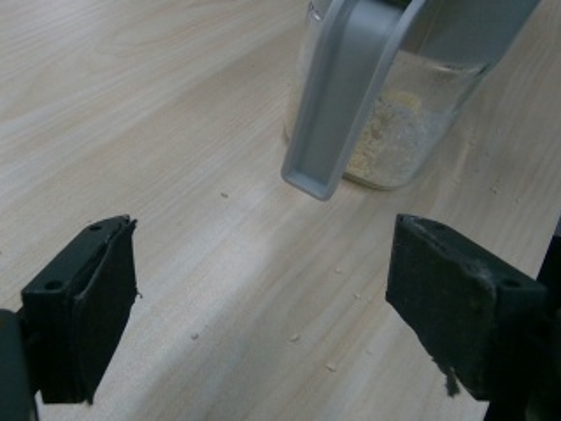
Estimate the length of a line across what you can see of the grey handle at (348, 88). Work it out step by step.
Actual size ≈ 2.2 cm
Opposite edges: (311, 71), (374, 101)
Size in the image = √((374 - 311)² + (101 - 71)²) = 70 px
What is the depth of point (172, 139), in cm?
19.5
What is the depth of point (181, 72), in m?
0.229
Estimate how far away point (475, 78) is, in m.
0.136
